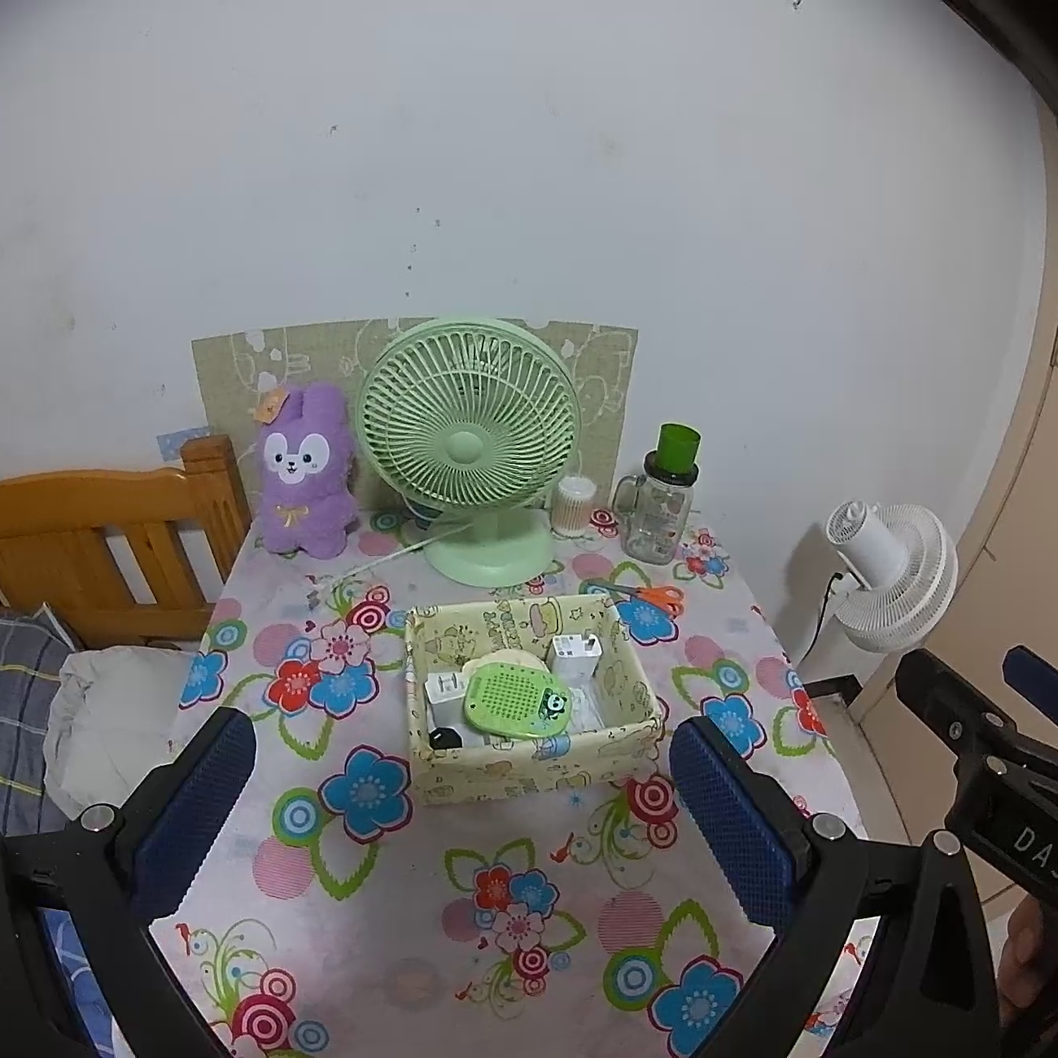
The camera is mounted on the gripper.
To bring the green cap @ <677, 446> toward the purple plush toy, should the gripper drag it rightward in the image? No.
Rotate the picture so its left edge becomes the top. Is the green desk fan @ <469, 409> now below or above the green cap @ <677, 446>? Above.
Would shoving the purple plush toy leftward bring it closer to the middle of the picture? No.
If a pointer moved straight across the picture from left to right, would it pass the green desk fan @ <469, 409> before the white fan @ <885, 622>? Yes.
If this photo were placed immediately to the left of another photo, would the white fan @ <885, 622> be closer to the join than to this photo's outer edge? Yes.
